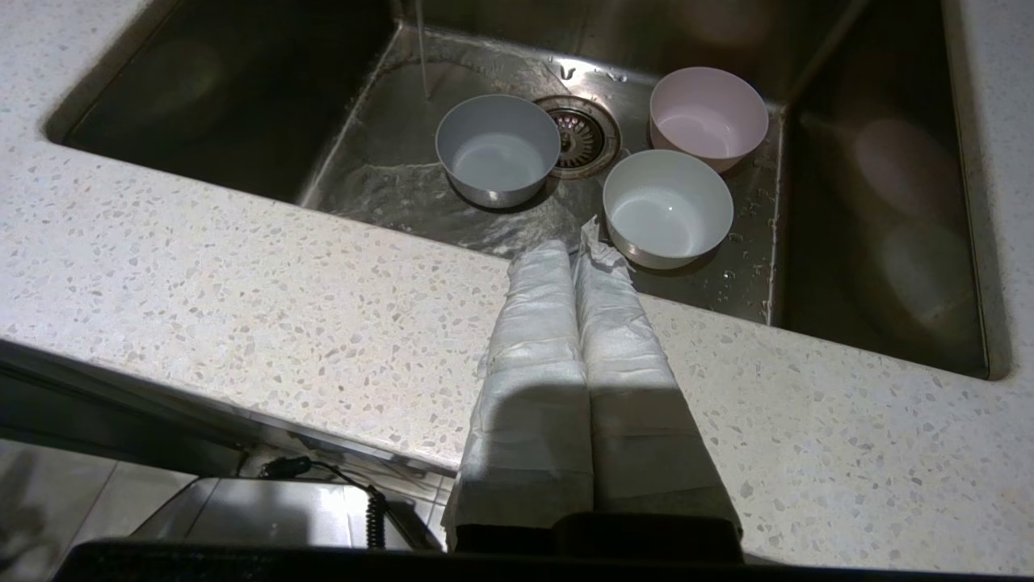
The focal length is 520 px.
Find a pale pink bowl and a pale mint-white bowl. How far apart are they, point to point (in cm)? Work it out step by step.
Pale pink bowl: pixel (708, 113), depth ≈ 56.8 cm
Pale mint-white bowl: pixel (667, 204), depth ≈ 52.1 cm
Gap in the image plane ≈ 12.3 cm
Depth gap = 56.8 - 52.1 = 4.7 cm
Straight-line distance = sqrt(gap in the image plane^2 + depth gap^2) = sqrt(12.3^2 + 4.7^2) = 13.2 cm
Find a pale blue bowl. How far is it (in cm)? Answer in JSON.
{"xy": [497, 149], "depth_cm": 54.9}
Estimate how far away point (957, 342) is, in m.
0.277
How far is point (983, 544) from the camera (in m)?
0.195
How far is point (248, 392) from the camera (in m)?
0.207
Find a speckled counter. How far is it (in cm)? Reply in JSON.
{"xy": [241, 276], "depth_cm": 23.0}
